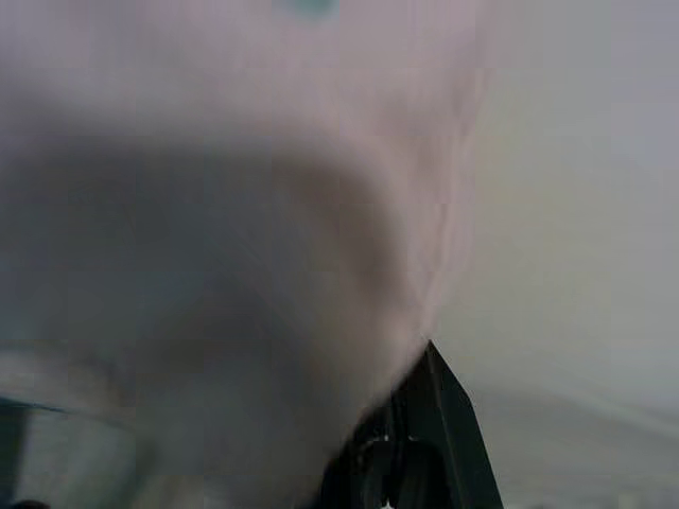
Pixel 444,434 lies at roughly 3 inches from the camera.
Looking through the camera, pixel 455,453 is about 3 inches away.
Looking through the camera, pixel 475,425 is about 3 inches away.
